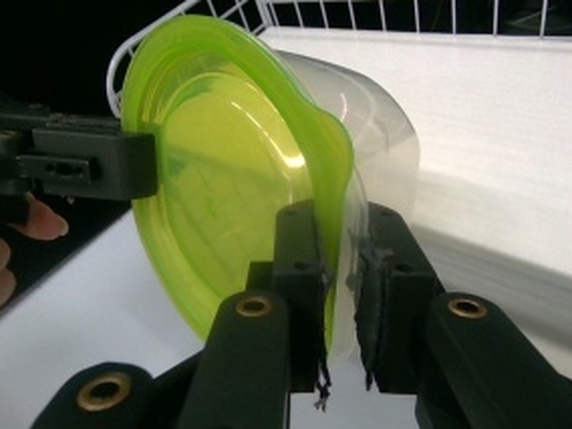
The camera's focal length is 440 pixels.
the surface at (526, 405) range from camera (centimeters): 5
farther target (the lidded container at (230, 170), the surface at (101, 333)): surface at (101, 333)
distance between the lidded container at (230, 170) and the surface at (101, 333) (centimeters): 40
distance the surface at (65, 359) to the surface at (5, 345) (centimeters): 10
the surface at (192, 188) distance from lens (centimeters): 15
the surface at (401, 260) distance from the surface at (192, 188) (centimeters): 9
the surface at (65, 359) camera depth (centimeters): 45
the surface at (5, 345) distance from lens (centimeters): 49
